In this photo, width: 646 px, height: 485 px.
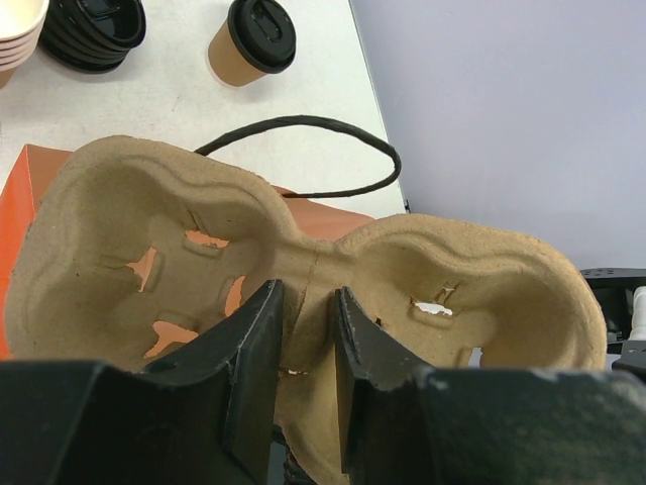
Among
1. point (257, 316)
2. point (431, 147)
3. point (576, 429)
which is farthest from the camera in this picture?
point (431, 147)

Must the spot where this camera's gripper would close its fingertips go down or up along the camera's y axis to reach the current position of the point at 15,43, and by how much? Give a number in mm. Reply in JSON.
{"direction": "up", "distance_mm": 155}

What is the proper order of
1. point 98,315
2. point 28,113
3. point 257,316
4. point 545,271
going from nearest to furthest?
point 257,316, point 545,271, point 98,315, point 28,113

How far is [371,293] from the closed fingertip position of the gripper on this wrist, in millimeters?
27

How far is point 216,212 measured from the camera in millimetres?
154

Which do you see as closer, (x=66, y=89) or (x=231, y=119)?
(x=66, y=89)

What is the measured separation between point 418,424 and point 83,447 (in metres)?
0.030

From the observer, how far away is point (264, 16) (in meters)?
0.442

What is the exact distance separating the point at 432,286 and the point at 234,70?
16.53 inches

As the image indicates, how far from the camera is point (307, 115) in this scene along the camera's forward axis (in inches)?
23.64

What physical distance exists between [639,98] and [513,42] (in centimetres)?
18.9

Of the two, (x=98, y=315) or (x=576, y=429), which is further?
(x=98, y=315)

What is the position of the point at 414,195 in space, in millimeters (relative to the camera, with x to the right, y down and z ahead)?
(190, -105, 810)

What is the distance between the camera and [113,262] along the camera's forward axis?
6.61 inches

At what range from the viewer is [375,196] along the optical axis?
27.67 inches

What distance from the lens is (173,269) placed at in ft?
0.590

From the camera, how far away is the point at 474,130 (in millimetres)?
683

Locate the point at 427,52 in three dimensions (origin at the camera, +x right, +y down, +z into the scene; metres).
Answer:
(0.187, -0.343, 0.693)

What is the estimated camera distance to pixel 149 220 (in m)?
0.170

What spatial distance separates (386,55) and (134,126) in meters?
0.510

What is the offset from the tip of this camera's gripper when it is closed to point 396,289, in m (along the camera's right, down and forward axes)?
(0.036, 0.000, 0.014)

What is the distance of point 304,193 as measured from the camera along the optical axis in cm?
59.1

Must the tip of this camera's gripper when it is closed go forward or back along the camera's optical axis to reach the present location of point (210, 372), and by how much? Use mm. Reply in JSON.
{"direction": "back", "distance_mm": 82}

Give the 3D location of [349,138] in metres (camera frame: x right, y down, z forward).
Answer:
(0.049, -0.182, 0.671)

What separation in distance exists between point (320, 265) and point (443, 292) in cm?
5.0

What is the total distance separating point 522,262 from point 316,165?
0.501 m

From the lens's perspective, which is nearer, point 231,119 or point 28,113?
point 28,113
